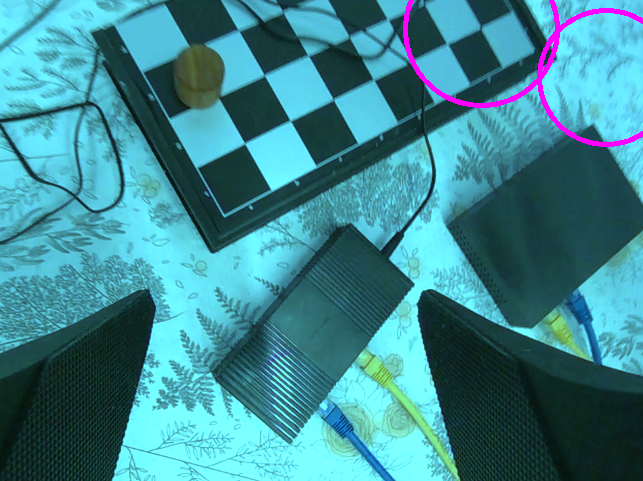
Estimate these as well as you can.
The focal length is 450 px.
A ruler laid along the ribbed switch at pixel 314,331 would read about 0.14 meters.
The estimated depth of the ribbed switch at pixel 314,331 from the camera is 0.30 meters.
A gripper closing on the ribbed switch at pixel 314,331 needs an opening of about 0.07 meters.
